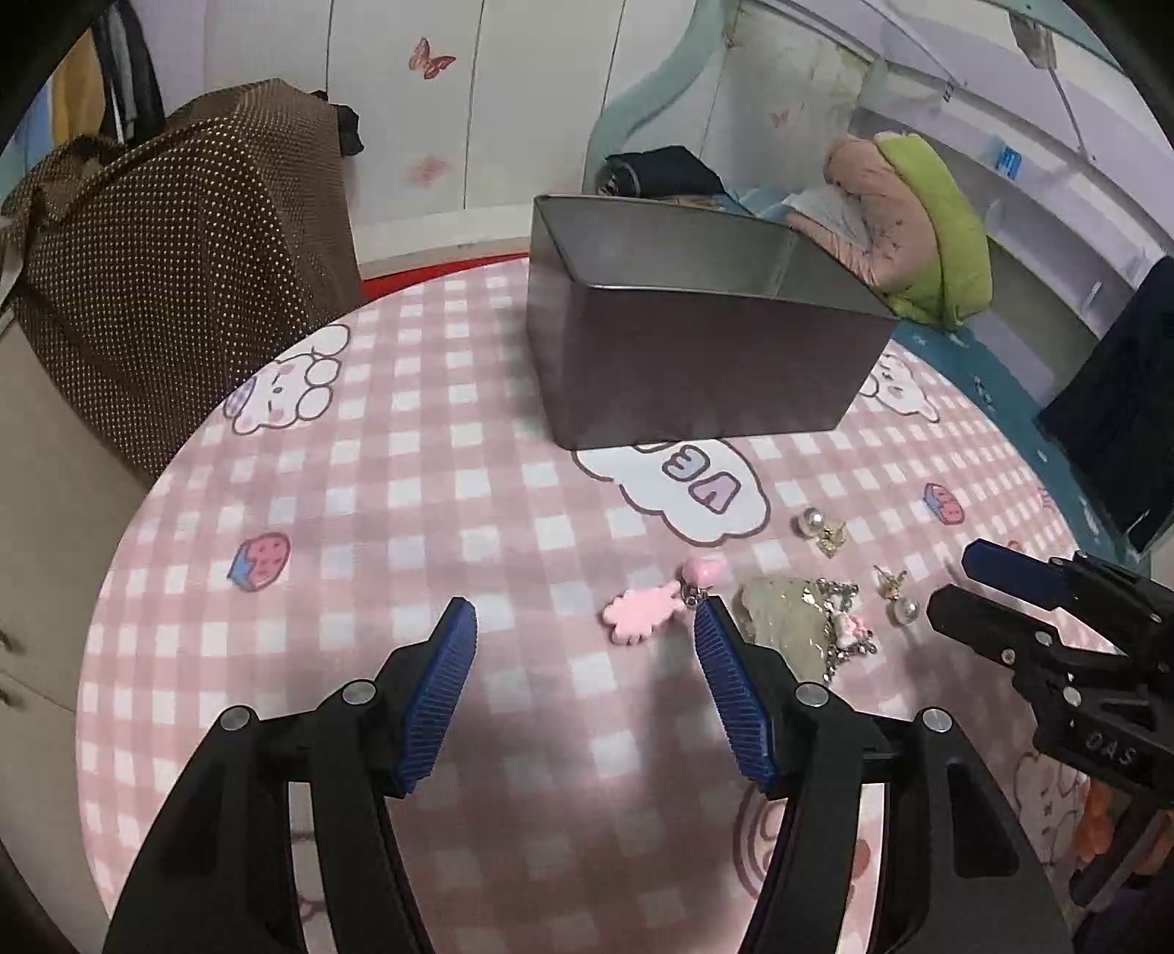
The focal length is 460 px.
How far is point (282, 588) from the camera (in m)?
0.122
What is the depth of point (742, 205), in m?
1.353
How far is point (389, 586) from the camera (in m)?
0.130
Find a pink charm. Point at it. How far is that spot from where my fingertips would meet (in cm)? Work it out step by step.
Where the fingertips would meet: pixel (588, 609), depth: about 13.1 cm
Pink charm: pixel (637, 610), depth: about 13.0 cm
Forward = object depth - fingertip depth = 13.0 - 13.1 = -0.1 cm
Right of the fingertips: about 1.5 cm
Down from the fingertips: about 0.0 cm
Total distance = sqrt(forward^2 + right^2 + down^2) = sqrt((-0.1)^2 + 1.5^2 + 0.0^2) = 1.5 cm
